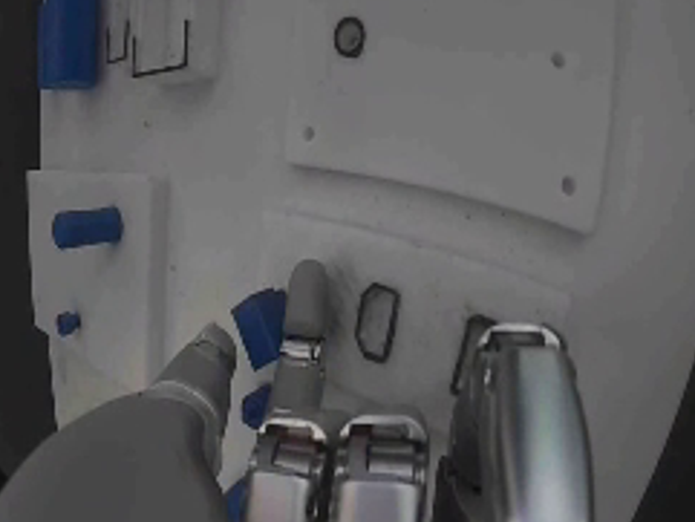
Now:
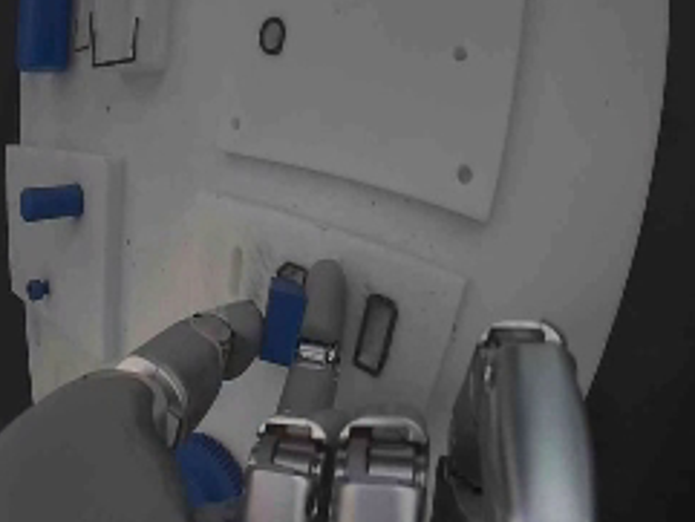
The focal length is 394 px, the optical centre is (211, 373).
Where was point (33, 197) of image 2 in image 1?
[66, 222]
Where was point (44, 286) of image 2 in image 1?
[75, 319]
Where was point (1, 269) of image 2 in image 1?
[23, 303]
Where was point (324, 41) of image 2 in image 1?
[410, 44]
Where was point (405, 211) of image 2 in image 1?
[500, 226]
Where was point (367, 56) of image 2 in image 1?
[459, 60]
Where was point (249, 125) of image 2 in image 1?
[325, 135]
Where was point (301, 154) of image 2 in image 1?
[388, 165]
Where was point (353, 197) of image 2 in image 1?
[443, 212]
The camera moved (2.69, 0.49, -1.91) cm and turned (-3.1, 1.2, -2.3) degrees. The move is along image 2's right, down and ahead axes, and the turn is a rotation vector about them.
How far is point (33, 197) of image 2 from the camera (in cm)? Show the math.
Same point in image 1: (66, 222)
Lens distortion: too large to triangulate
Depth ≈ 20.2 cm
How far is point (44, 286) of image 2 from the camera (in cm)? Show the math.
Same point in image 1: (75, 319)
Lens distortion: too large to triangulate
Depth ≈ 27.6 cm
